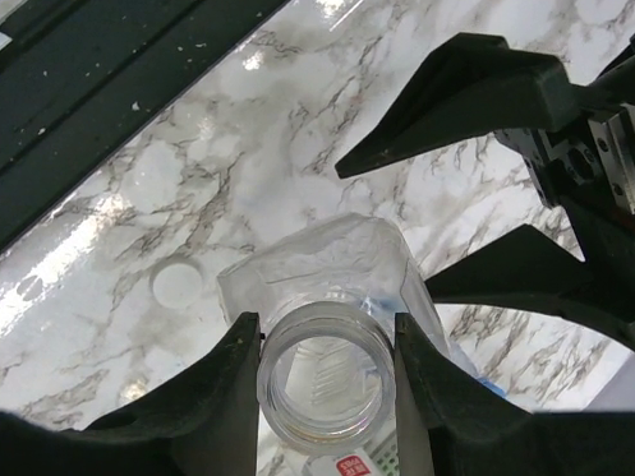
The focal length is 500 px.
So is pixel (598, 40) further from the camera than 0.3 m, would you say?
Options: No | Yes
Answer:
Yes
Pick the nearer of pixel (424, 172) and pixel (111, 19).
Options: pixel (424, 172) | pixel (111, 19)
Answer:
pixel (111, 19)
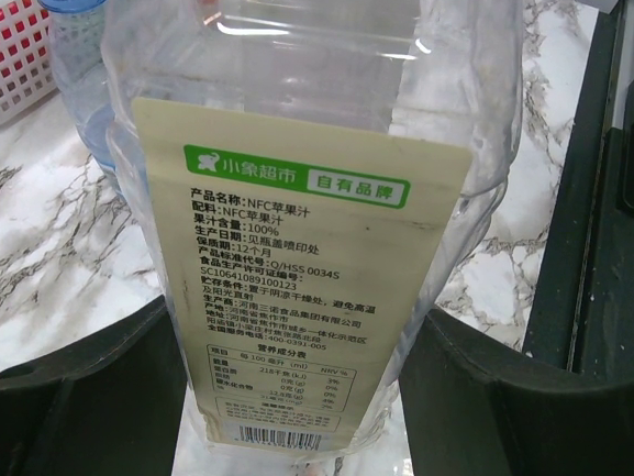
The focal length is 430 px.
So is pixel (524, 214) further from the camera than 0.6 m, would you say?
Options: No | Yes
Answer:
No
Pick the nearer of pixel (197, 473) and pixel (616, 147).
Options: pixel (616, 147) | pixel (197, 473)
Answer:
pixel (197, 473)
